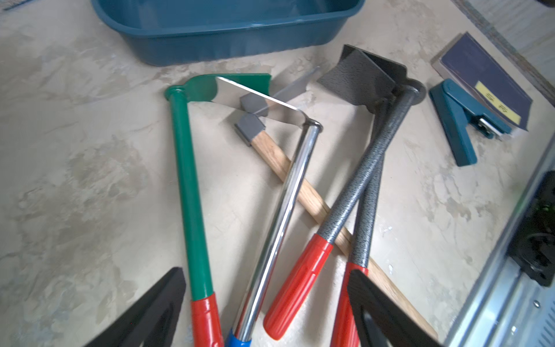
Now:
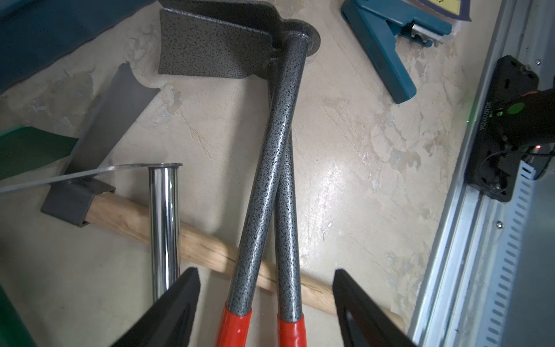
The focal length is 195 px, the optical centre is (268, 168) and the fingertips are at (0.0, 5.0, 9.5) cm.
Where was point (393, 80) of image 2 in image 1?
[460, 148]
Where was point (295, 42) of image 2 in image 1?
[410, 92]
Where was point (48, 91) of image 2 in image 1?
[247, 67]
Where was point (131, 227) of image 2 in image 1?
[275, 156]
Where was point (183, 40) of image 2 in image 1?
[349, 68]
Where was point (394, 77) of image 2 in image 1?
[461, 146]
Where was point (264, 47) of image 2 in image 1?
[385, 90]
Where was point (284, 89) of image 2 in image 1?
[393, 116]
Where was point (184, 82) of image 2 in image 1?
[320, 93]
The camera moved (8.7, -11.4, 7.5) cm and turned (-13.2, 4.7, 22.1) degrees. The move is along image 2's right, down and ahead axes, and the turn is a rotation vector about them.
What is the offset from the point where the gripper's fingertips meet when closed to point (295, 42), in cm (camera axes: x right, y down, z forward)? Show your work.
Same point in image 1: (410, 92)
Lens distortion: small
Corrected for the turn = (410, 92) rotated by (13.2, -4.7, -22.1) degrees = (356, -12)
Disparity in x = 356 - 295 = 61 px
Pixels from centre = 356 - 268 = 88 px
Depth = (focal length · move right - pixels from centre · move ahead) / disparity = (195 · 8.7 - 88 · 7.5) / 61 = (1696.5 - 660) / 61 = 1036.5 / 61 = 17.0 cm
Right of the camera ≈ 2.3 cm
Down from the camera ≈ -10.4 cm
Offset = (right, down, depth) - fingertips = (2.3, -10.4, 17.0) - (0.0, 5.0, 9.5) = (2.3, -15.4, 7.5) cm
Between the fingers? no
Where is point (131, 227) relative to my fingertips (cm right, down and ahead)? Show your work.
Same point in image 1: (275, 156)
Lens distortion: small
Corrected for the turn = (275, 156) rotated by (13.2, -4.7, -22.1) degrees = (245, 112)
Disparity in y = 112 - 227 = -115 px
Pixels from centre = 112 - 168 = -56 px
Depth = (focal length · move down - pixels from centre · move ahead) / disparity = (195 · (-11.4) - (-56) · 7.5) / (-115) = (-2223 - (-420)) / (-115) = -1803 / (-115) = 15.7 cm
Right of the camera ≈ -11.1 cm
Down from the camera ≈ 4.5 cm
Offset = (right, down, depth) - fingertips = (-11.1, 4.5, 15.7) - (0.0, 5.0, 9.5) = (-11.1, -0.5, 6.2) cm
Between the fingers? no
